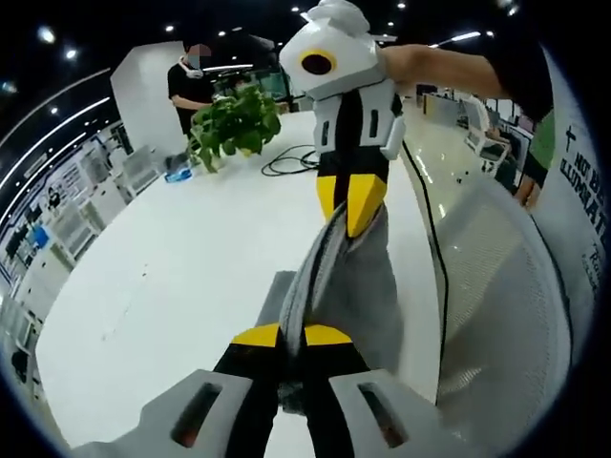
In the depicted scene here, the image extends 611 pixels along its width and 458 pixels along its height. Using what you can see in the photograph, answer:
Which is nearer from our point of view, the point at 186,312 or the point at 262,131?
the point at 186,312

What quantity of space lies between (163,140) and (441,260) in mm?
3390

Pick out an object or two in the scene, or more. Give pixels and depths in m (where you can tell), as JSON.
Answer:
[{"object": "black cable", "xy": [291, 160]}, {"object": "person", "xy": [191, 81], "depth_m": 1.090}, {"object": "white table", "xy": [172, 277], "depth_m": 0.362}, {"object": "potted green plant", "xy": [234, 122], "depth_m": 0.560}, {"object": "grey towel", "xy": [358, 277], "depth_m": 0.161}]

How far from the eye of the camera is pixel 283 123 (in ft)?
4.043

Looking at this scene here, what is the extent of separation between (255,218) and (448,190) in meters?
2.283

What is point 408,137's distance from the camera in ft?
9.999

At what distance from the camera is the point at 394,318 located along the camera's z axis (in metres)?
0.246

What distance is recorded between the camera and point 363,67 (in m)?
0.109

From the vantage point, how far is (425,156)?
2440mm

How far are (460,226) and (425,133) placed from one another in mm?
4253

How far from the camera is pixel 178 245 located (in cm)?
43.6

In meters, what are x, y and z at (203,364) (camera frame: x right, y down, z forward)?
(-0.139, 0.194, 0.225)

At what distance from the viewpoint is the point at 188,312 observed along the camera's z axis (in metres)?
0.296

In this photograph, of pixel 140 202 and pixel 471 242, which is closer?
pixel 471 242

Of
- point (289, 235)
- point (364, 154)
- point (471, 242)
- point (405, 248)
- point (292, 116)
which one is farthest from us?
point (292, 116)

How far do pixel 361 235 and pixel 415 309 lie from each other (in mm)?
190

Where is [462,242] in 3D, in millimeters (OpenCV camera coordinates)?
(279, 19, 262)

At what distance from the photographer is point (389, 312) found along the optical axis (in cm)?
25.0
